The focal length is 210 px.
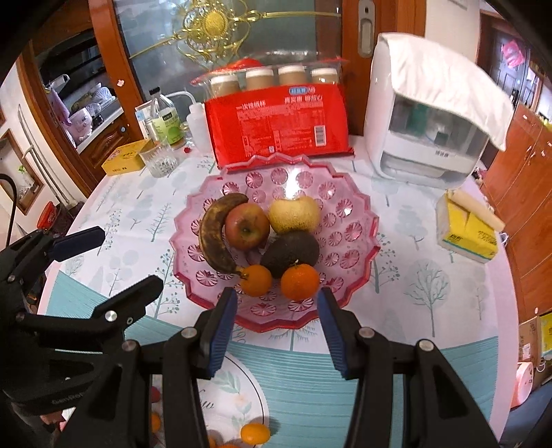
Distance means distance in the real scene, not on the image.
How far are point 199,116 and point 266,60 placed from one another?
0.219 metres

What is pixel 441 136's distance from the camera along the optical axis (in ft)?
0.867

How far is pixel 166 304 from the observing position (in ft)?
0.926

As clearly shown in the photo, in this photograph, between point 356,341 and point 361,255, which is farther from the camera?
point 361,255

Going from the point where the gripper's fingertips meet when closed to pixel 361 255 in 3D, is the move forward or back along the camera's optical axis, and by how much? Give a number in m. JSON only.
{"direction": "forward", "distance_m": 0.111}

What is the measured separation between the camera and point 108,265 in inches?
12.90

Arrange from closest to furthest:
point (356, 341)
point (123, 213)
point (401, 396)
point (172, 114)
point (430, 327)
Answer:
1. point (356, 341)
2. point (401, 396)
3. point (430, 327)
4. point (123, 213)
5. point (172, 114)

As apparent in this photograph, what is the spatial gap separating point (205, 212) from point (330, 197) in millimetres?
196

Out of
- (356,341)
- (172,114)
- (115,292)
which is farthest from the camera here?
(172,114)

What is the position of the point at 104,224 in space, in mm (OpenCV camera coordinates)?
(-428, -32, 394)

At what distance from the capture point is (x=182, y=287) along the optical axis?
297 millimetres

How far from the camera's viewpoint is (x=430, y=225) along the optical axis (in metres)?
0.318

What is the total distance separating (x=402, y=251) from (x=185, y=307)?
0.349m

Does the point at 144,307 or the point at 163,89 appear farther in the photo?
the point at 163,89

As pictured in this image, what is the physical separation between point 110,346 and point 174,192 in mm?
406

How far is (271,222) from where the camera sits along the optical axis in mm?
290

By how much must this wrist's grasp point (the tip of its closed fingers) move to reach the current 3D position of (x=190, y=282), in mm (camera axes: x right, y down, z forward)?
(-102, 16, 100)

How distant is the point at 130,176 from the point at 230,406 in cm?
60.9

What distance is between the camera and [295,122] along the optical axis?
14.20 inches

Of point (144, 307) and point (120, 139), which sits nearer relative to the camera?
point (144, 307)

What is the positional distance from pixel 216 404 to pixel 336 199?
340 millimetres

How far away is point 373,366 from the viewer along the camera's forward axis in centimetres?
5.6

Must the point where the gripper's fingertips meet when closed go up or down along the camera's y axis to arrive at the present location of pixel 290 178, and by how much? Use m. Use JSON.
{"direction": "up", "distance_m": 0.136}

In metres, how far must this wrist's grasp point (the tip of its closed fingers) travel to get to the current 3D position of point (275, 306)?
0.109

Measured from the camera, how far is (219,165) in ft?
1.360

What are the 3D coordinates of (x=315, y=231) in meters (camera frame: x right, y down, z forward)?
(0.059, -0.008, 0.319)

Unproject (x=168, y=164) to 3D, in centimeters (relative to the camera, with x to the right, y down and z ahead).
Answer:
(-26.5, -17.8, 44.7)
